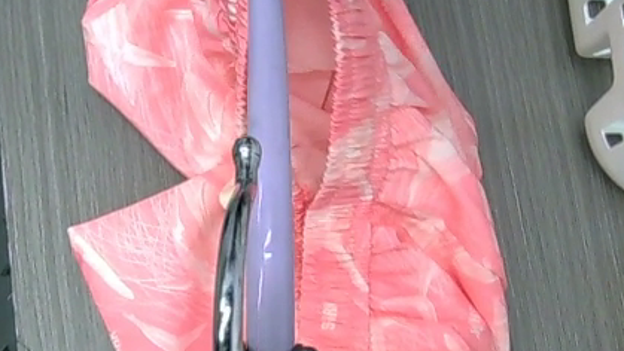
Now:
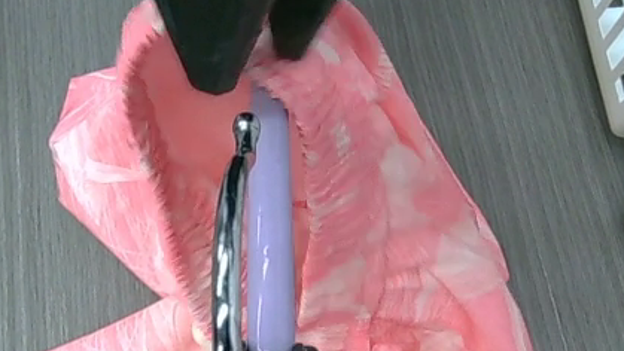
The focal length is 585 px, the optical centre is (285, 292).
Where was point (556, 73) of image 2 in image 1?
out of view
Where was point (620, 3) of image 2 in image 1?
out of view
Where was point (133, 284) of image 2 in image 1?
[159, 166]
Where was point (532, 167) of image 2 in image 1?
[506, 79]
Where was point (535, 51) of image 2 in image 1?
out of view
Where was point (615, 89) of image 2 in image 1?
[583, 13]
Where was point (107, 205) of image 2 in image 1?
[142, 88]
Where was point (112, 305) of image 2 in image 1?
[138, 186]
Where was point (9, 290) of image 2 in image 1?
[41, 168]
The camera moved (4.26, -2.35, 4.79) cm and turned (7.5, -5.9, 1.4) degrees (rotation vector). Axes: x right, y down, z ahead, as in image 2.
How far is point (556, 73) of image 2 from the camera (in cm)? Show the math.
Same point in image 1: out of view, so can't triangulate
Depth ≈ 38.0 cm
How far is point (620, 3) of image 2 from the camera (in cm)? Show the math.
Same point in image 1: out of view, so can't triangulate
Depth ≈ 39.9 cm
